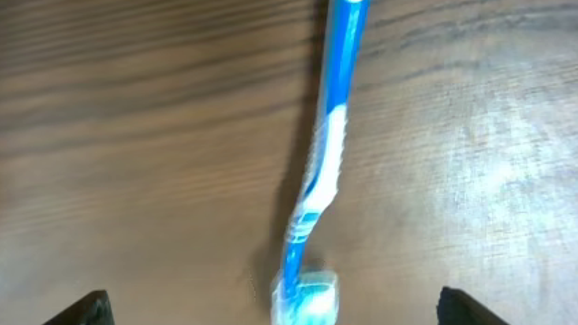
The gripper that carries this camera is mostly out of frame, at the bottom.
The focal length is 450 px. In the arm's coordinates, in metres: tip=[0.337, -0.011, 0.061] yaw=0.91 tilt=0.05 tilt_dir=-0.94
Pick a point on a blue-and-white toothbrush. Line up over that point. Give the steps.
Blue-and-white toothbrush: at (306, 291)
Where the gripper would land: (269, 160)
Offset right in the image ≈ 0.016 m
Offset up in the image ≈ -0.062 m
Image right, in the arm's axes = (cos(yaw), sin(yaw)) = (cos(0.91), sin(0.91)) = (0.614, 0.790)
Image up, in the arm's axes = (-sin(yaw), cos(yaw)) = (-0.790, 0.614)
Move = offset right × image right + offset up × image up = 0.016 × (0.614, 0.790) + (-0.062) × (-0.790, 0.614) = (0.059, -0.025) m
New position = tip + move = (0.337, -0.011) + (0.059, -0.025) = (0.396, -0.036) m
Length of the move = √(0.059² + (-0.025)²) = 0.064 m
Lined up before moving (within 0.02 m)? 0.064 ≥ 0.02, so no
